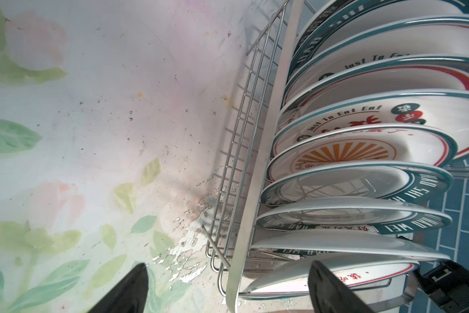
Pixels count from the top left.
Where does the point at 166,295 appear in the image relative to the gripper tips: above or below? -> below
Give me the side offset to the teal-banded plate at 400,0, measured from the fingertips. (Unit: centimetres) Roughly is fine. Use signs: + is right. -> +13
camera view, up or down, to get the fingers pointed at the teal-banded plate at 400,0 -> up
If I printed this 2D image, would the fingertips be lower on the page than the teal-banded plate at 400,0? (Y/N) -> Y
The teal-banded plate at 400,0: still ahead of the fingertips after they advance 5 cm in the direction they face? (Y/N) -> Y
